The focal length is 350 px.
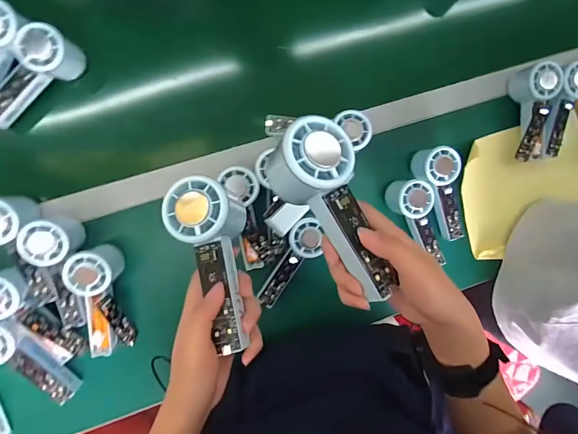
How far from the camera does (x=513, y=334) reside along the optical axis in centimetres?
54.5

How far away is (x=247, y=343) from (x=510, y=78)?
0.573 m

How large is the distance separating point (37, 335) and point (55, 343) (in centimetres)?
2.4

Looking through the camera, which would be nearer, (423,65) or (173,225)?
(173,225)

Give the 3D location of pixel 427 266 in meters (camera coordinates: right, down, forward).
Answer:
(0.105, 0.037, 0.254)

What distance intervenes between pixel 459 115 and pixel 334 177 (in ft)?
1.649

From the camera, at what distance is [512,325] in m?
0.537

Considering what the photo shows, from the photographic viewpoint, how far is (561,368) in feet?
1.578

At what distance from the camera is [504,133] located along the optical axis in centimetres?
53.4

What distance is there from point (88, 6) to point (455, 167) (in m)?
0.659

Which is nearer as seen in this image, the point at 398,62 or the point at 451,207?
the point at 451,207

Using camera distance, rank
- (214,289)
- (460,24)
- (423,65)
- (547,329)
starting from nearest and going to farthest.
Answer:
1. (214,289)
2. (547,329)
3. (460,24)
4. (423,65)

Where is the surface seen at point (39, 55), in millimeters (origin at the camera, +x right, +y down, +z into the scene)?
(-310, -202, 466)

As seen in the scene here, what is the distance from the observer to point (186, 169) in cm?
53.0

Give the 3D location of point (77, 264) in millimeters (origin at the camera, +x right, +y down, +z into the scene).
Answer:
(-270, 61, 476)

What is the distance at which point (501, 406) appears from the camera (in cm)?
30.8

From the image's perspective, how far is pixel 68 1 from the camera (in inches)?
23.36

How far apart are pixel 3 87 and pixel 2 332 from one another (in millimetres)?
319

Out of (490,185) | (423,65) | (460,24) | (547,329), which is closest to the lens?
(547,329)

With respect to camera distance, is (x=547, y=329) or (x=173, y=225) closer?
(x=173, y=225)

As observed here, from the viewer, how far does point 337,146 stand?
265 mm

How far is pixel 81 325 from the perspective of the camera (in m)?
0.512

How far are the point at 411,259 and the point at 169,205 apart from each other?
0.669 feet
